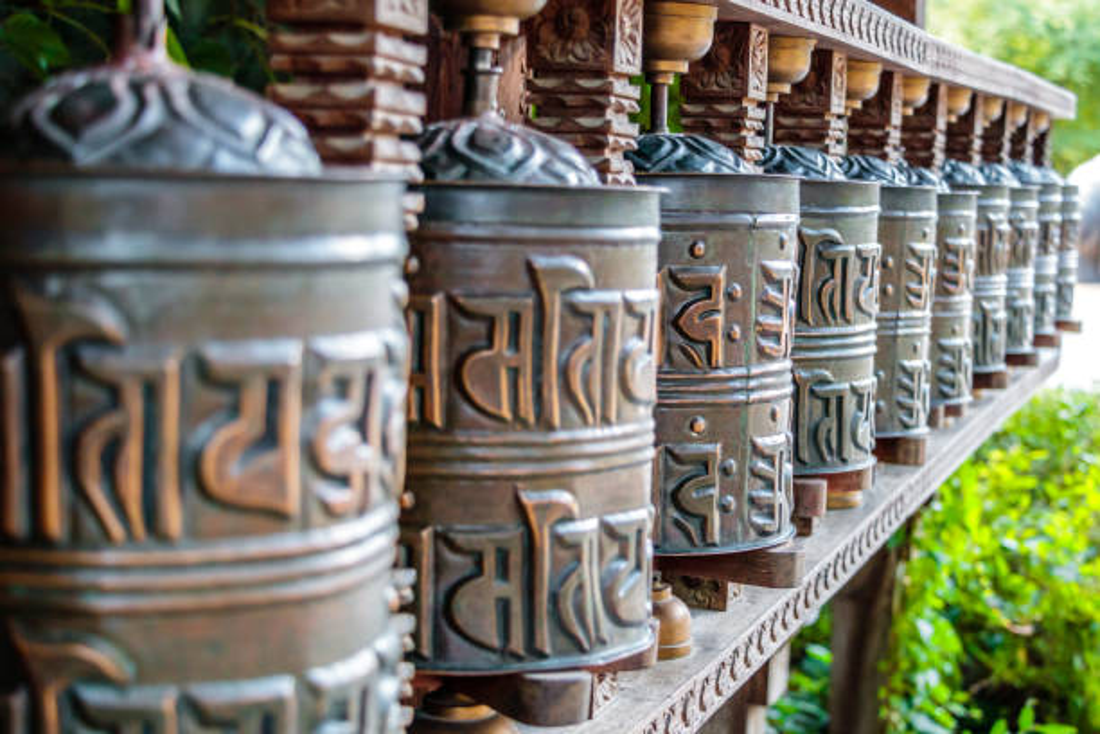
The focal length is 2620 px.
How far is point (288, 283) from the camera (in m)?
1.31
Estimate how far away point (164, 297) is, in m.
1.28
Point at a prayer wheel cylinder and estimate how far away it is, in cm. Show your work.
Location: (531, 427)
Edges: (520, 671), (538, 186)
Size in the image = √((538 − 520)² + (671 − 186)²) = 485 px
Physical size ≈ 29.3 cm
Distance from the camera = focal length × physical size ÷ size in the image = 2620 × 29.3 ÷ 485 = 158.3 cm
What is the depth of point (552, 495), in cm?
158.4
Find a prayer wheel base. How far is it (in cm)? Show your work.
Location: (741, 567)
Edges: (655, 565), (804, 567)
Size in the image = √((804 − 655)² + (567 − 565)²) = 149 px
Physical size ≈ 11.9 cm
Distance from the camera = focal length × physical size ÷ size in the image = 2620 × 11.9 ÷ 149 = 209.2 cm
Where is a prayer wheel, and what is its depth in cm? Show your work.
Location: (723, 362)
Edges: (719, 549), (727, 175)
Size in the image = √((727 − 719)² + (549 − 175)²) = 374 px
Physical size ≈ 27.8 cm
Distance from the camera = focal length × physical size ÷ size in the image = 2620 × 27.8 ÷ 374 = 194.7 cm
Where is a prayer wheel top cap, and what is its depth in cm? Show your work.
Location: (500, 153)
Edges: (419, 143), (594, 170)
Size in the image = √((594 − 419)² + (170 − 143)²) = 177 px
Physical size ≈ 10.9 cm
Distance from the camera = focal length × physical size ÷ size in the image = 2620 × 10.9 ÷ 177 = 161.3 cm
